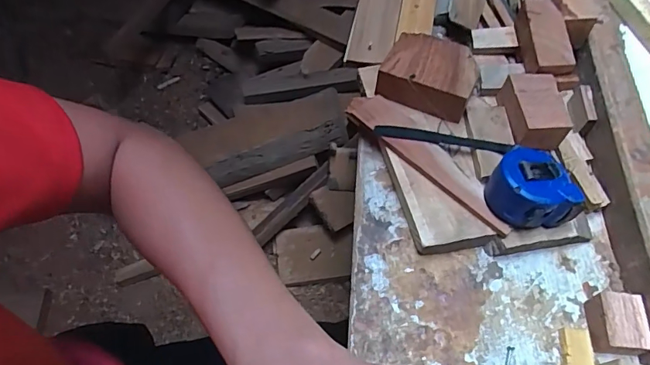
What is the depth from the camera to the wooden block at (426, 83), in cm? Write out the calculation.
Opposite edges: (385, 57), (473, 90)
Physical size across the view ≈ 9.4 cm
Apparent size = √((473 − 385)² + (90 − 57)²) = 94 px
Focal length ≈ 450 px
Distance = focal length × physical size / apparent size = 450 × 9.4 / 94 = 45.0 cm
